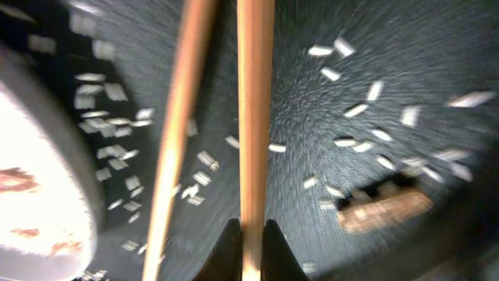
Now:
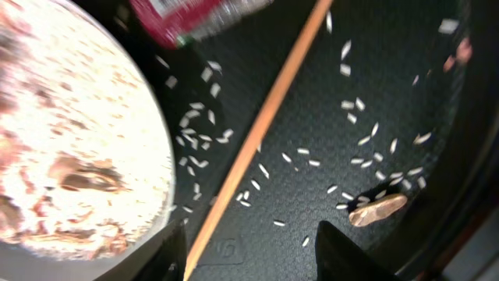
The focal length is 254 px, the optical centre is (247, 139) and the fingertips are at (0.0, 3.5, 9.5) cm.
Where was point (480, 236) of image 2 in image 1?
out of view
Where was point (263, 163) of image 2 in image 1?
[203, 152]
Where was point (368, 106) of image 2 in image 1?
[360, 50]
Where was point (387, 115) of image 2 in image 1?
[399, 62]
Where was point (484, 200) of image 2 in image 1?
out of view
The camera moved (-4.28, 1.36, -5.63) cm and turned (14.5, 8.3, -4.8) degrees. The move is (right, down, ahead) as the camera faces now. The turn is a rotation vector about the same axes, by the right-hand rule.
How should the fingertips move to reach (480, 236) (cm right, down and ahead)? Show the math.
Same point in image 1: out of view, so can't triangulate
Depth by eye ≈ 13.7 cm
Right of the camera = (x - centre x) * depth / focal length = (480 - 247) * 13.7 / 254 = 12.6 cm
Down from the camera = (y - centre y) * depth / focal length = (236 - 139) * 13.7 / 254 = 5.2 cm
From the fingertips = (right, down, depth) - fingertips = (12.6, 5.2, 13.7) - (0.0, 3.5, 9.5) = (12.6, 1.7, 4.2) cm
Would closing now pinch that exact spot? no
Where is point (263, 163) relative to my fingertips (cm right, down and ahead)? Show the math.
Same point in image 1: (203, 152)
Lens distortion: small
With the camera's turn undone = (203, 152) rotated by (-14.5, -8.3, 4.8) degrees = (157, 215)
Disparity in x = 157 - 263 = -106 px
Pixels from centre = 157 - 247 = -90 px
Depth = (focal length * move right - pixels from centre * move ahead) / disparity = (254 * (-4.28) - (-90) * (-5.63)) / (-106) = (-1087.12 - 506.7) / (-106) = -1593.82 / (-106) = 15.0 cm
Right of the camera = (x - centre x) * depth / focal length = (263 - 247) * 15.0 / 254 = 0.9 cm
Down from the camera = (y - centre y) * depth / focal length = (163 - 139) * 15.0 / 254 = 1.4 cm
From the fingertips = (right, down, depth) - fingertips = (0.9, 1.4, 15.0) - (0.0, 3.5, 9.5) = (0.9, -2.1, 5.5) cm
Would closing now pinch that exact spot? no
